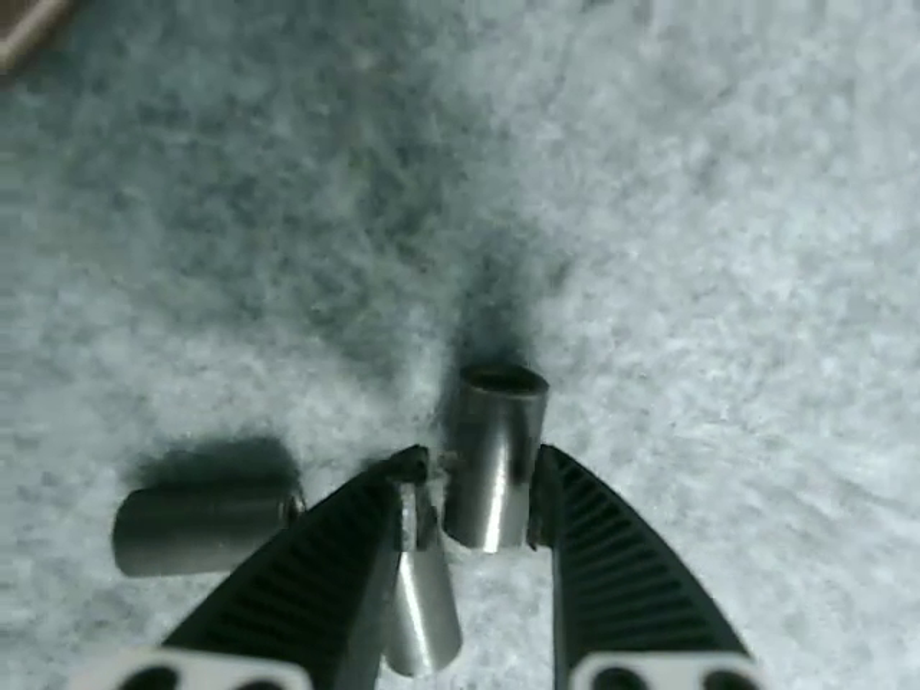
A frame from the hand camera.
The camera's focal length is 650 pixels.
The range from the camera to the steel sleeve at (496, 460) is 12.3 centimeters.
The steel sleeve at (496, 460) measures 1.7 centimeters across.
